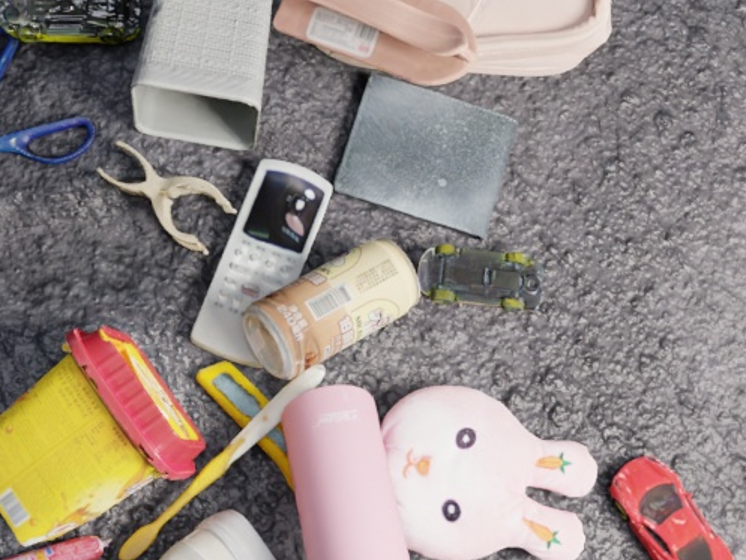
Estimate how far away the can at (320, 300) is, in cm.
95.7
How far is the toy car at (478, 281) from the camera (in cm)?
99.4
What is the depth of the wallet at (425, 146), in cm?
102.0
